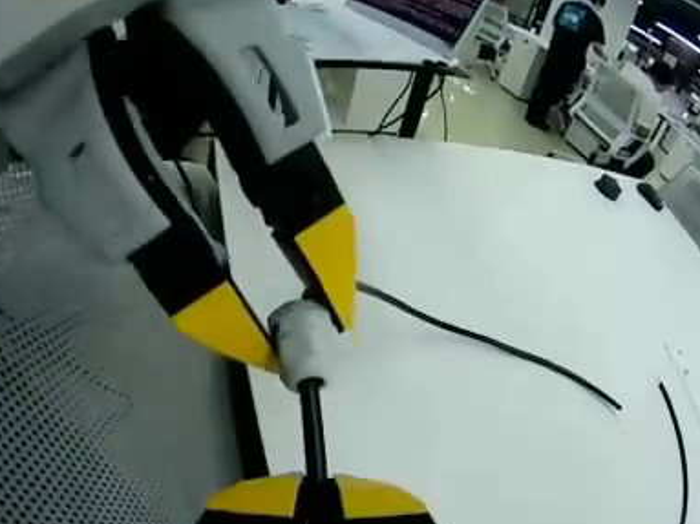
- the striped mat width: not visible
